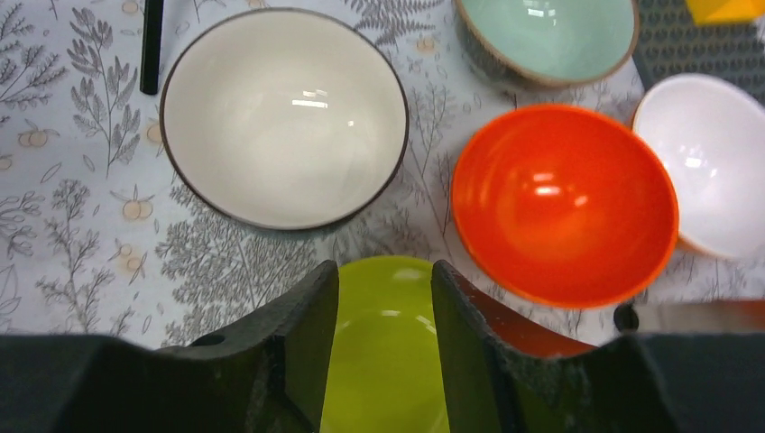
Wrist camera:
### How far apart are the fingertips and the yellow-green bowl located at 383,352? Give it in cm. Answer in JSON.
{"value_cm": 8.7}

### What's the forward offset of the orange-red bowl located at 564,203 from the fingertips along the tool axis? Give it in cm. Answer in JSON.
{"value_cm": 7.4}

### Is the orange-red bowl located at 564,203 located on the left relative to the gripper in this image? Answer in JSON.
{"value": false}

